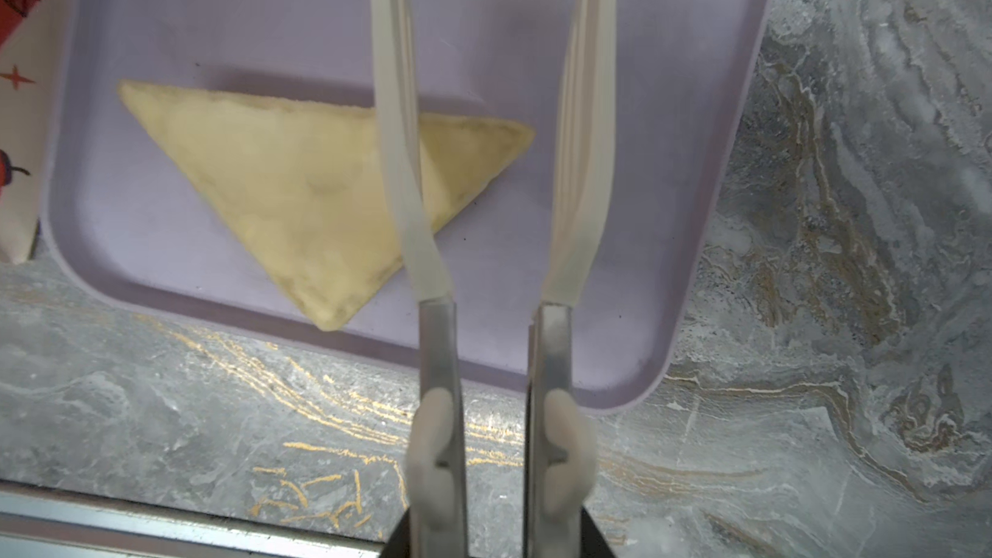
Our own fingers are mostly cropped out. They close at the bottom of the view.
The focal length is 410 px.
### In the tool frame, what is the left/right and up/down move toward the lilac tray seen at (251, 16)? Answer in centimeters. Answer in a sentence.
The alignment correction needed for the lilac tray seen at (251, 16) in the gripper frame is 11.0 centimeters to the left and 10.9 centimeters up.

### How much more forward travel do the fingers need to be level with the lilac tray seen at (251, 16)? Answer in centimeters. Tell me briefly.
About 13.8 centimeters, forward only.

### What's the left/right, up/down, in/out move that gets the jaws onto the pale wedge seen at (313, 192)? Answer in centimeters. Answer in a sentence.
The pale wedge seen at (313, 192) is 6.7 centimeters to the left, 5.6 centimeters up and 7.2 centimeters forward.

